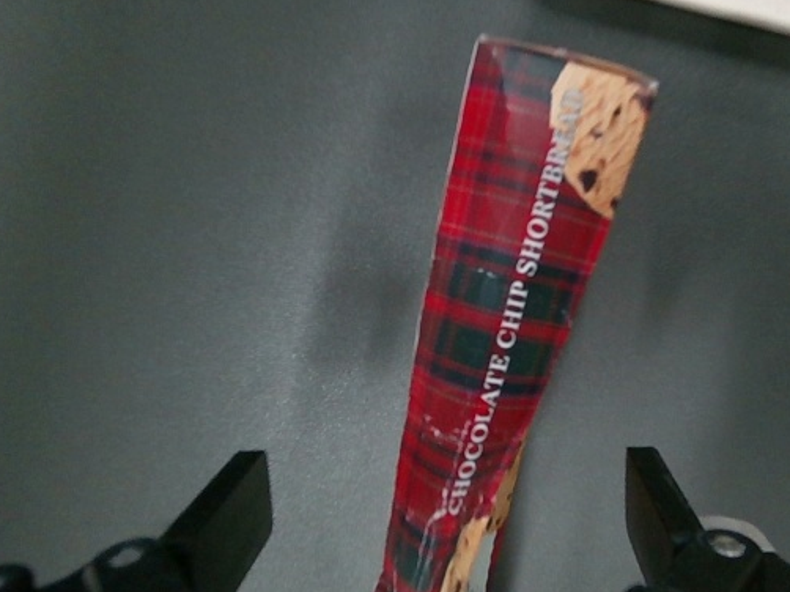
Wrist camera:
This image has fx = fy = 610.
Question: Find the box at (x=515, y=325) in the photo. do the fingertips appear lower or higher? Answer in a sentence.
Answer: The fingertips are lower in the photo.

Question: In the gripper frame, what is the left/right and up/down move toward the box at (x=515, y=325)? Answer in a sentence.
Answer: To center the box at (x=515, y=325) on the tool axis, the gripper moves 2 centimetres to the right and 4 centimetres up.

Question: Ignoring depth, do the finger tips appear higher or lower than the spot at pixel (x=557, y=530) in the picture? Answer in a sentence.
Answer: The finger tips are higher in the picture.

